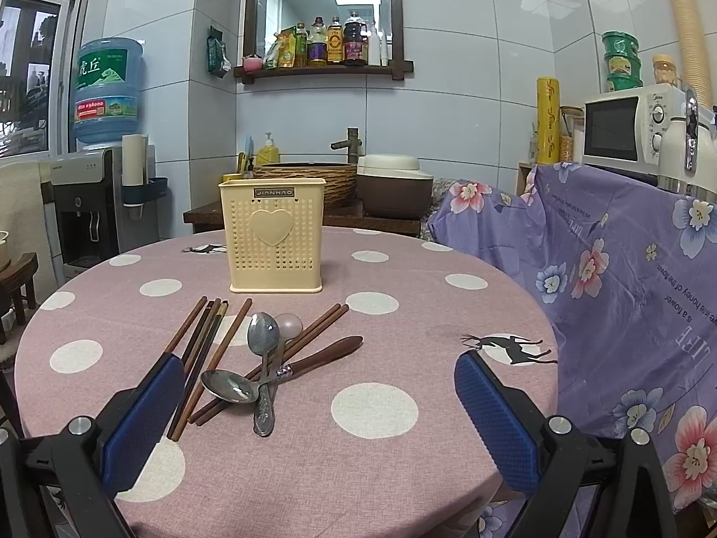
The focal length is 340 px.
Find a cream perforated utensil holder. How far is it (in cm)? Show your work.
Pixel: (271, 238)
Edge pixels: (272, 179), (272, 292)
Span in the image = 292 - 179 = 113 px
Actual span: about 15.9 cm
Depth = focal length * actual span / span in the image = 340 * 15.9 / 113 = 47.8 cm
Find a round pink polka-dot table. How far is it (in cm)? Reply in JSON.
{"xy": [427, 397], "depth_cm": 26.4}
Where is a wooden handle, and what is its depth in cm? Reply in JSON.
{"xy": [326, 354], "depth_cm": 31.8}
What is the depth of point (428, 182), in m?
0.94
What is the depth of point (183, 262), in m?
0.60
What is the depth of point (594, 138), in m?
0.77
